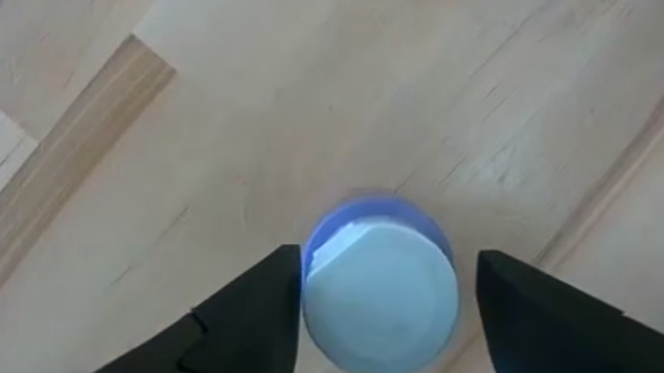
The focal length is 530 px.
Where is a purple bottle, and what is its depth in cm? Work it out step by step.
Position in the image: (377, 285)
Edge pixels: (302, 286), (457, 286)
Apparent span = 457 - 302 = 155 px
Real span ≈ 2.7 cm
Depth = focal length · real span / apparent span = 530 · 2.7 / 155 = 9.2 cm
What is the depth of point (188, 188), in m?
0.190
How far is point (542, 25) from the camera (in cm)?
18.6
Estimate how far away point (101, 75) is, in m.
0.191
